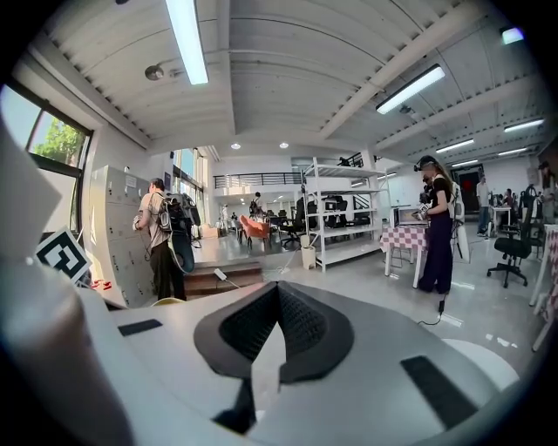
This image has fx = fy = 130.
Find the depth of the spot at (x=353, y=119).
209.5 cm, roughly.
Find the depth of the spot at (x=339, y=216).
309.6 cm, roughly.
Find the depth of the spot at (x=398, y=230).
137.9 cm, roughly.
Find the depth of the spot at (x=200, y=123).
186.4 cm, roughly.
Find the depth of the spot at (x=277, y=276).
211.2 cm, roughly.
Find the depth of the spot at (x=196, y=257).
248.9 cm, roughly.
